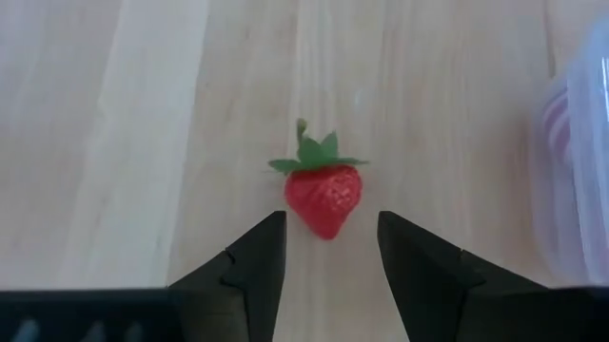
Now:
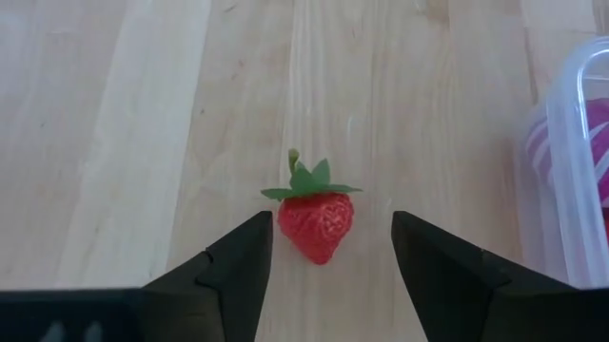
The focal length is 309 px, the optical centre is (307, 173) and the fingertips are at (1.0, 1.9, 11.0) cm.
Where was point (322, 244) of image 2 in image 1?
[329, 218]
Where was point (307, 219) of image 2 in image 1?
[314, 192]
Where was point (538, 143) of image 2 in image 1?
[555, 117]
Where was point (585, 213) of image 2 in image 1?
[606, 189]
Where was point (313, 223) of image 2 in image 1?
[321, 196]
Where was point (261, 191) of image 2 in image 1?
[268, 162]
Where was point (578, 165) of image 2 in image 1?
[600, 137]
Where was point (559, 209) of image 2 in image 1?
[577, 185]
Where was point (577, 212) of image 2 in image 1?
[597, 188]
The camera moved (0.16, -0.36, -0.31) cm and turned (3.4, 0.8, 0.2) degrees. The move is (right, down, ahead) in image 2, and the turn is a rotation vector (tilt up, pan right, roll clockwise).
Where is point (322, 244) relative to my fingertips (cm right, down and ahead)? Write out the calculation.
In image 1: (329, 218)
Lens distortion: small
Without the rotation = (329, 218) rotated by (-3.4, -0.8, -0.2) degrees = (325, 237)
Parallax in y = 237 − 244 = -7 px, too small to triangulate
Depth ≈ 12.5 cm
Right of the camera = (x − centre x) × depth ÷ focal length = (322 − 307) × 12.5 ÷ 309 = 0.6 cm
Down from the camera = (y − centre y) × depth ÷ focal length = (244 − 173) × 12.5 ÷ 309 = 2.9 cm
From the fingertips = (right, down, depth) − fingertips = (0.6, 2.9, 12.5) − (1.0, 1.9, 11.0) = (-0.4, 1.0, 1.5) cm
Between the fingers? maybe
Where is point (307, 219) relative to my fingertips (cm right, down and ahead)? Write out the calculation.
In image 1: (314, 192)
Lens distortion: small
Without the rotation = (314, 192) rotated by (-3.4, -0.8, -0.2) degrees = (310, 210)
Parallax in y = 210 − 219 = -9 px, too small to triangulate
Depth ≈ 12.1 cm
Right of the camera = (x − centre x) × depth ÷ focal length = (307 − 307) × 12.1 ÷ 309 = 0.0 cm
Down from the camera = (y − centre y) × depth ÷ focal length = (219 − 173) × 12.1 ÷ 309 = 1.8 cm
From the fingertips = (right, down, depth) − fingertips = (0.0, 1.8, 12.1) − (1.0, 1.9, 11.0) = (-1.0, -0.1, 1.1) cm
Between the fingers? maybe
